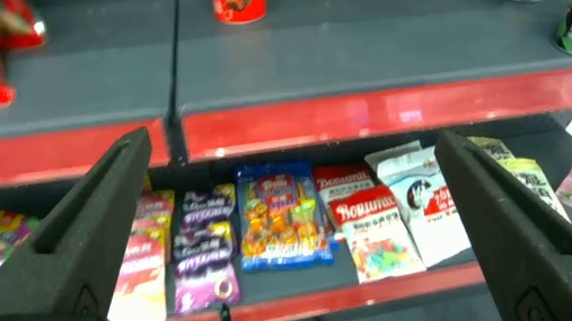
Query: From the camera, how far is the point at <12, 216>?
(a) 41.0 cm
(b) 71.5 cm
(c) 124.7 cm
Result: b
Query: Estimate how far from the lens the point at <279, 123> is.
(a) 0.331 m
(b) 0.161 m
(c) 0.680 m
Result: a
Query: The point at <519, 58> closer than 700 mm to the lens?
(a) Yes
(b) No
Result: a
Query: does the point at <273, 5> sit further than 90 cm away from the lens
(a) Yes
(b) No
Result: b
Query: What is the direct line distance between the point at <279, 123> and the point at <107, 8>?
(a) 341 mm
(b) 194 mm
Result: a
